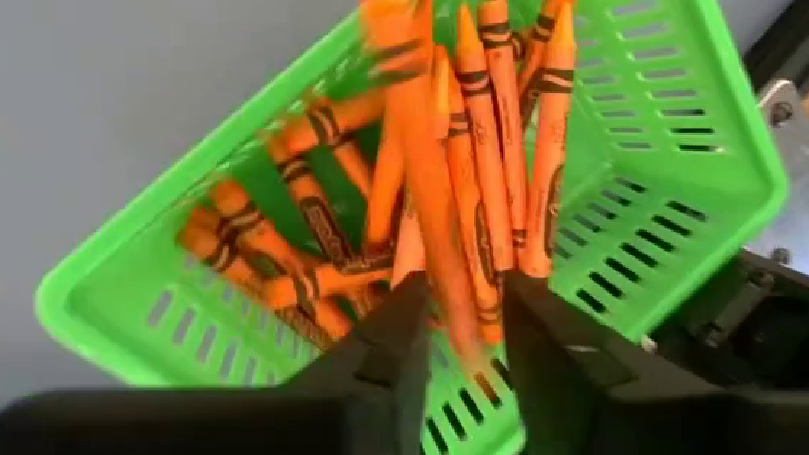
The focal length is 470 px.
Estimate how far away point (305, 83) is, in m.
0.089
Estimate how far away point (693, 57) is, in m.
0.120
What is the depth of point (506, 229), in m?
0.136
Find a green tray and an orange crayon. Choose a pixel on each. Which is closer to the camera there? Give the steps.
Green tray: pixel (676, 186), depth ~ 15.7 cm
Orange crayon: pixel (492, 9), depth ~ 12.5 cm
Compare the depths: 12.5 < 15.7
Closer to the camera: orange crayon
